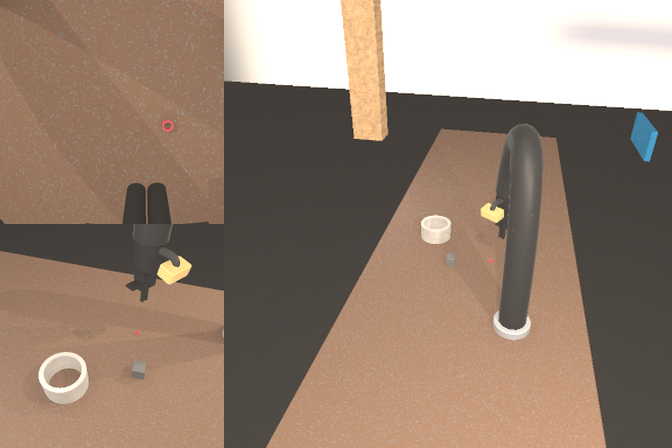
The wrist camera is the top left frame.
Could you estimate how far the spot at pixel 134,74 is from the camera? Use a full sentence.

In this image, the depth of the spot at pixel 134,74 is roughly 18.2cm.

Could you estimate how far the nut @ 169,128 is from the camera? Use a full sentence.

In this image, the depth of the nut @ 169,128 is roughly 18.4cm.

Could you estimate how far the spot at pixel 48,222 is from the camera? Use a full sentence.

In this image, the depth of the spot at pixel 48,222 is roughly 22.9cm.

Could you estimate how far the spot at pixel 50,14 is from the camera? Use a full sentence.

In this image, the depth of the spot at pixel 50,14 is roughly 18.0cm.

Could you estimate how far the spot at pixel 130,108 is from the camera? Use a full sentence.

In this image, the depth of the spot at pixel 130,108 is roughly 18.8cm.

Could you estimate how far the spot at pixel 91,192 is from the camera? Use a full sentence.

In this image, the depth of the spot at pixel 91,192 is roughly 21.1cm.

